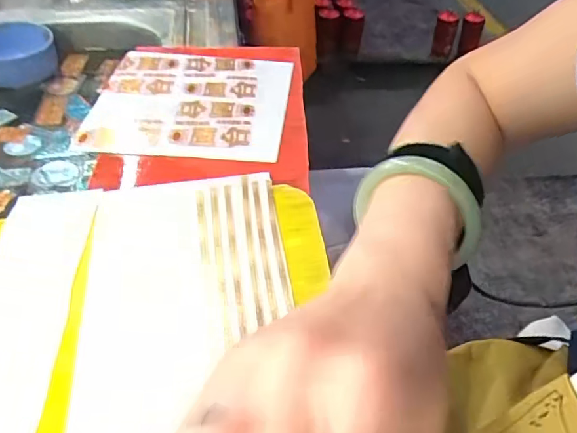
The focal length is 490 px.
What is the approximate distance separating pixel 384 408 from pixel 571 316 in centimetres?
118.3

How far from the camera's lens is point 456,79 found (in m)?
0.33

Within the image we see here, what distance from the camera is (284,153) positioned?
525mm

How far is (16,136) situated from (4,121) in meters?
0.04

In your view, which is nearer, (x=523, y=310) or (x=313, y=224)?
(x=313, y=224)

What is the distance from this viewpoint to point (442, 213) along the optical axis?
254 mm

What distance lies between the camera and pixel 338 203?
1173mm

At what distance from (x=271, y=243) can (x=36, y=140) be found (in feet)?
1.22

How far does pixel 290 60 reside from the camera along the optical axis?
2.168 ft

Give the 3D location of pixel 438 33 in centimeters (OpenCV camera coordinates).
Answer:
(70.2, -85.6, 217.4)

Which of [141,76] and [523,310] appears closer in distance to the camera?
[141,76]

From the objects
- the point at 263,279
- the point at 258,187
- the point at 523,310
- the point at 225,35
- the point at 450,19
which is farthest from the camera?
the point at 450,19

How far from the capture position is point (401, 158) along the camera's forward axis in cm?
27.4

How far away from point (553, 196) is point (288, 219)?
3.918ft

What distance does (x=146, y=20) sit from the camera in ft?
2.48

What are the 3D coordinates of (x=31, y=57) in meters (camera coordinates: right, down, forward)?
(-0.346, -0.216, 0.689)

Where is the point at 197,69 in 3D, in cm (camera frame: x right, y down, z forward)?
(-11.6, -18.9, 63.4)

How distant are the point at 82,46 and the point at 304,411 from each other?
806mm

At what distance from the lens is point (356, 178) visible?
1.18 meters

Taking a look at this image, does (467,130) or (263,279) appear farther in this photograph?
(263,279)

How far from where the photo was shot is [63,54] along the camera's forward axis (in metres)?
0.81

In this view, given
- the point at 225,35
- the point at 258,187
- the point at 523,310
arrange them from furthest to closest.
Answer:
the point at 523,310, the point at 225,35, the point at 258,187
